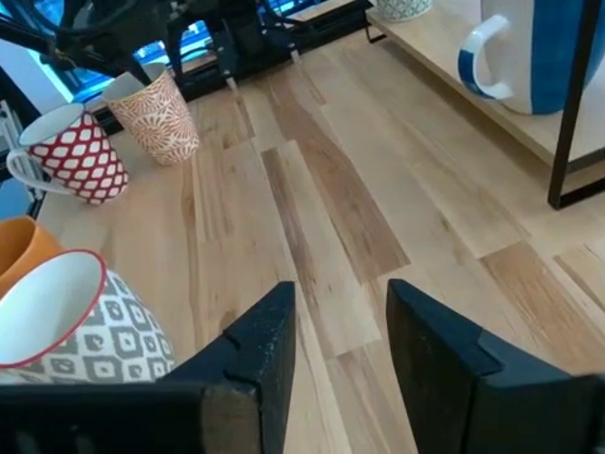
Question: If the camera swivels sideways, in which direction, right or left, is the grey-patterned white mug @ (73, 332) lost before it is ever centred?
Answer: Right

Question: If a depth image from this camera shows near things brighter, would the red-and-white checked mug @ (64, 143) appear darker than the white handle @ (493, 25)?
Answer: Yes

Question: Rotate the picture 270 degrees clockwise. Does the white handle @ (493, 25) end up above or below the grey-patterned white mug @ (73, 332)?
Answer: Above

Question: In standard pixel coordinates, does the blue mug @ (524, 37) have a larger x-coordinate than the red-and-white checked mug @ (64, 143)?
Answer: Yes

